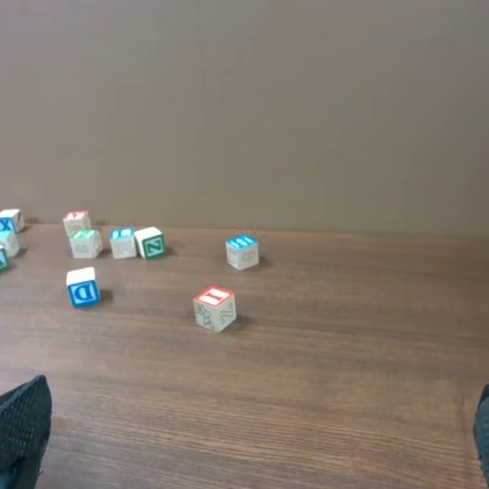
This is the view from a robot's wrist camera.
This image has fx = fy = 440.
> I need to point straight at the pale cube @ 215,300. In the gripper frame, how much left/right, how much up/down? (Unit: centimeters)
4.8 left, 15.3 down
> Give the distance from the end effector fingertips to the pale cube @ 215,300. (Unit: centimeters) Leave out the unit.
32.8
